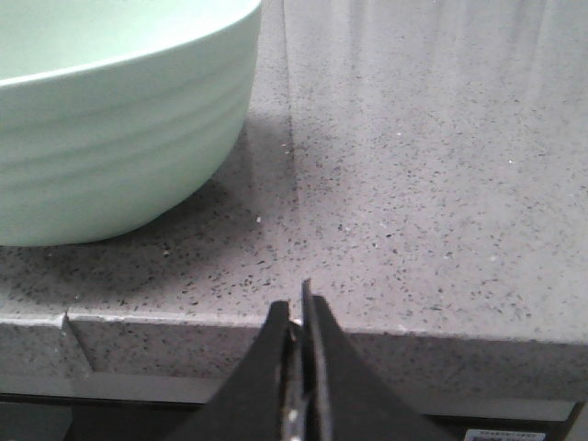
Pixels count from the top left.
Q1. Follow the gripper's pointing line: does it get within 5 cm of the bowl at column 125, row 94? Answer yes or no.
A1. No

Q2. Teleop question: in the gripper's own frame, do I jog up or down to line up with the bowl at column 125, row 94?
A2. Up

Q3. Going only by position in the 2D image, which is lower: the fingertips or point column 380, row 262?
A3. The fingertips

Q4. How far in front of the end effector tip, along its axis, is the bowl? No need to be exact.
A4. 5 cm

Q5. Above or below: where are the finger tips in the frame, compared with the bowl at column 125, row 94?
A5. Below

